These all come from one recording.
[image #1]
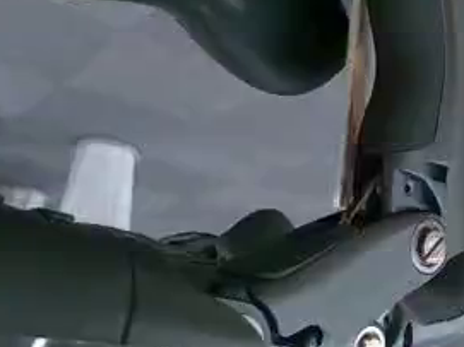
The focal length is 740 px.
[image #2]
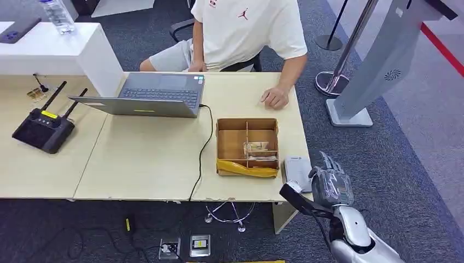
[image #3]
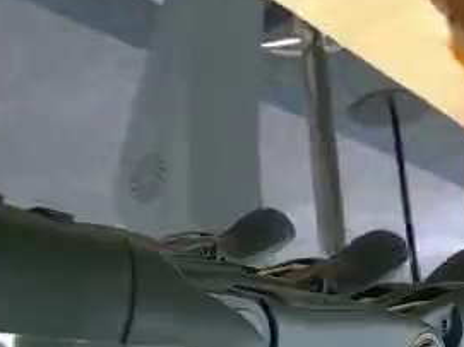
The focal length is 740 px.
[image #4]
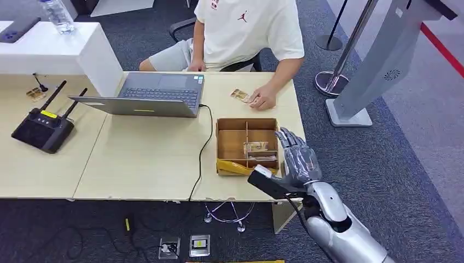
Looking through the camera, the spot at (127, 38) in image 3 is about one hundred eighty-nine centimetres away.
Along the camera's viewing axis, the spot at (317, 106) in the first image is two hundred thirty-three centimetres out.
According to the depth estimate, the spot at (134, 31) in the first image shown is one hundred ninety-six centimetres from the camera.
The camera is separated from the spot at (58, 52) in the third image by one hundred ninety-four centimetres.
